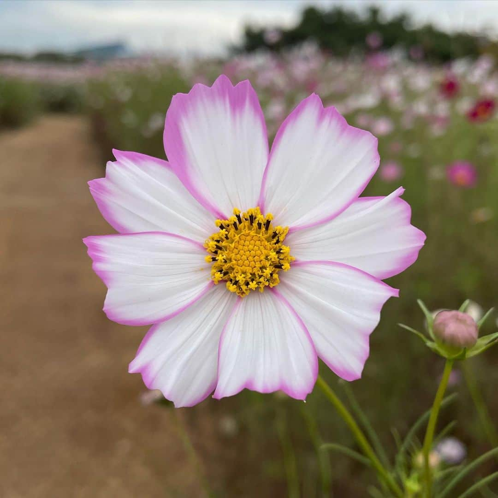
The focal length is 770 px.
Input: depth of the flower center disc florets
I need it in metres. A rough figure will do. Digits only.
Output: 0.17
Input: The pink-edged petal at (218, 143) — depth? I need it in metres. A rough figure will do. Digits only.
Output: 0.16
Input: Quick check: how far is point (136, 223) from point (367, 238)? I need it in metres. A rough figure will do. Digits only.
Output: 0.05
